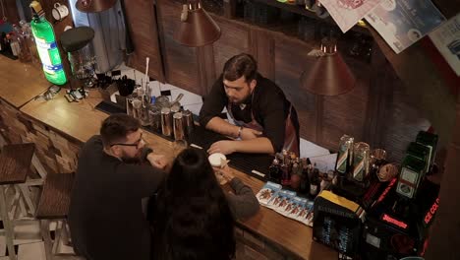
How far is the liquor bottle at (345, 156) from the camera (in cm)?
281.4
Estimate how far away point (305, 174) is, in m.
3.107
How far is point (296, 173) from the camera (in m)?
3.148
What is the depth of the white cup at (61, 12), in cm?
414.5
